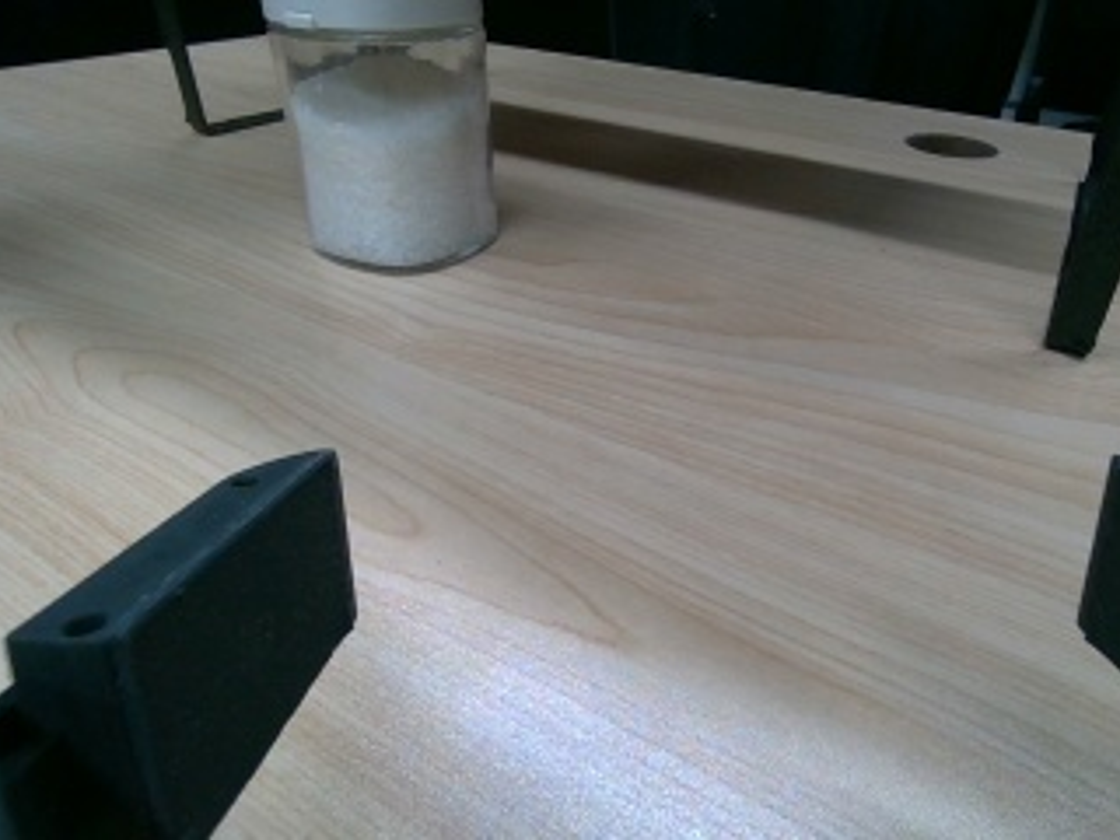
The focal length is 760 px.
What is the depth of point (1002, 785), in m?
0.152
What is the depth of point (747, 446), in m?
0.242
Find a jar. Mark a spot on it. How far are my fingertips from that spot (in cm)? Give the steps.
Where the fingertips would meet: pixel (706, 464), depth ≈ 11.2 cm
Jar: pixel (383, 64), depth ≈ 29.8 cm
Forward = object depth - fingertip depth = 29.8 - 11.2 = 18.6 cm
Right of the fingertips ≈ -11.2 cm
Down from the fingertips ≈ -14.6 cm
Straight-line distance = √(forward² + right² + down²) = √(18.6² + (-11.2)² + (-14.6)²) = 26.2 cm
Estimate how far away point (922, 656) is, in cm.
17.7
